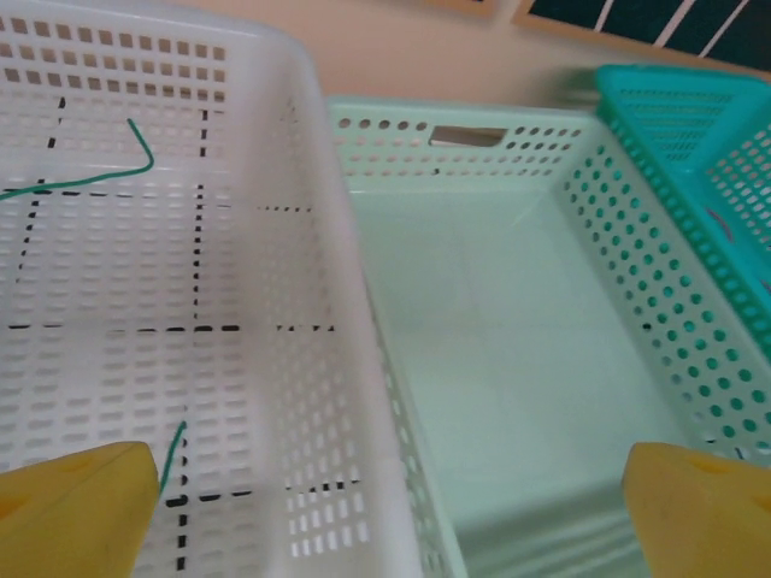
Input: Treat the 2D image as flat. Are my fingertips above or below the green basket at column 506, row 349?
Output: Below
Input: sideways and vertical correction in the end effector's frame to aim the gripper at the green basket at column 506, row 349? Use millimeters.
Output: 88mm to the right / 121mm down
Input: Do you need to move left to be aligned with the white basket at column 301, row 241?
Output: Yes
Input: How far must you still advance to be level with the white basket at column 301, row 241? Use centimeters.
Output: 17.5cm
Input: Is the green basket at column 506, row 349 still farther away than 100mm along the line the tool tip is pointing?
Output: Yes
